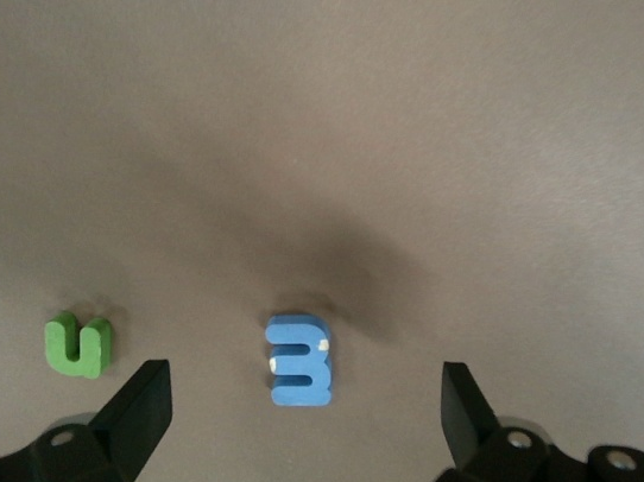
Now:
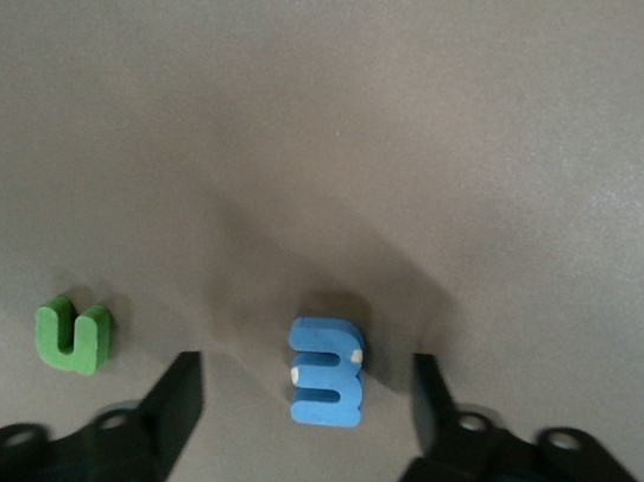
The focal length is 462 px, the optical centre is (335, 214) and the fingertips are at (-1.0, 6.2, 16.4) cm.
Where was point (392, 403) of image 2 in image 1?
[357, 382]
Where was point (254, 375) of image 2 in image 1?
[239, 368]
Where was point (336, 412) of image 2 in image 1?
[310, 394]
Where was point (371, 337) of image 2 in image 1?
[335, 327]
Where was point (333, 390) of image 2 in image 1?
[305, 375]
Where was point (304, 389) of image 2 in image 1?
[282, 376]
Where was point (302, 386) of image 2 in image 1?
[279, 374]
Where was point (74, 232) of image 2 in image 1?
[74, 255]
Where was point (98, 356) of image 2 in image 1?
[101, 362]
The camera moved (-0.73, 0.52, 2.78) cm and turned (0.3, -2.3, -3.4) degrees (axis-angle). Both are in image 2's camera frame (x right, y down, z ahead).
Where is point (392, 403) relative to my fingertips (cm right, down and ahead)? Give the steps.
Same point in image 1: (357, 382)
Lens distortion: small
With the camera's turn undone = (357, 382) rotated by (-0.3, 2.3, 3.4) degrees = (366, 387)
Shift in x = 366 - 392 = -26 px
Pixels from centre = 366 - 335 = 31 px
Depth = (focal length * move right - pixels from centre * move ahead) / shift = (462 * (-0.73) - 31 * 2.78) / (-26) = (-337.26 - 86.18) / (-26) = -423.44 / (-26) = 16.3 cm
Right of the camera = (x - centre x) * depth / focal length = (392 - 335) * 16.3 / 462 = 2.0 cm
Down from the camera = (y - centre y) * depth / focal length = (403 - 214) * 16.3 / 462 = 6.7 cm
From the fingertips = (right, down, depth) - fingertips = (2.0, 6.7, 16.3) - (-1.0, 6.2, 16.4) = (3.0, 0.5, -0.1) cm
Would the fingertips close on that exact spot? maybe
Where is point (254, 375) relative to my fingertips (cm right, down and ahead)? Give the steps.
Same point in image 1: (239, 368)
Lens distortion: small
With the camera's turn undone = (239, 368) rotated by (-0.3, 2.3, 3.4) degrees = (249, 364)
Shift in y = 364 - 375 = -11 px
Pixels from centre = 364 - 214 = 150 px
Depth = (focal length * move down - pixels from centre * move ahead) / shift = (462 * 0.52 - 150 * 2.78) / (-11) = (240.24 - 417) / (-11) = -176.76 / (-11) = 16.1 cm
Right of the camera = (x - centre x) * depth / focal length = (254 - 335) * 16.1 / 462 = -2.8 cm
Down from the camera = (y - centre y) * depth / focal length = (375 - 214) * 16.1 / 462 = 5.6 cm
From the fingertips = (right, down, depth) - fingertips = (-2.8, 5.6, 16.1) - (-1.0, 6.2, 16.4) = (-1.8, -0.6, -0.3) cm
Would the fingertips close on that exact spot? yes
